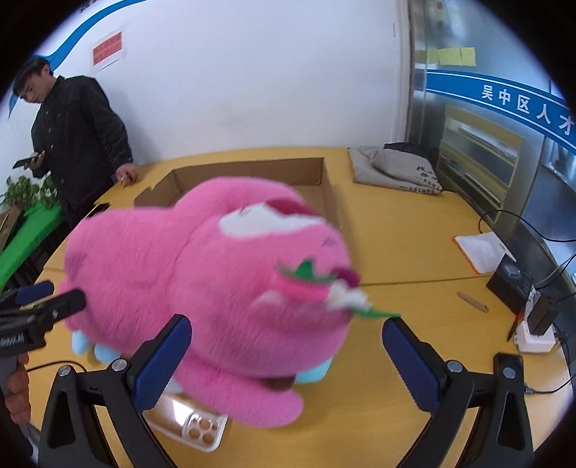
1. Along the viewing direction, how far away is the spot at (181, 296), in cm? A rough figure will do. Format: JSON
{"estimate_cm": 13}
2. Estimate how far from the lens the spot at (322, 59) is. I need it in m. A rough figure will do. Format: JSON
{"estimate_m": 0.74}
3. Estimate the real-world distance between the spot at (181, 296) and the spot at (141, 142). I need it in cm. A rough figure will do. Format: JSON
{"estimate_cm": 119}
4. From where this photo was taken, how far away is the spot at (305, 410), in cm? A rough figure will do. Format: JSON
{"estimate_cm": 20}
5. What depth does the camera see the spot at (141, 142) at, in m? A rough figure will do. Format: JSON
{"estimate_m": 0.94}
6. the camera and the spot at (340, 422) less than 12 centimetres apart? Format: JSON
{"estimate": false}
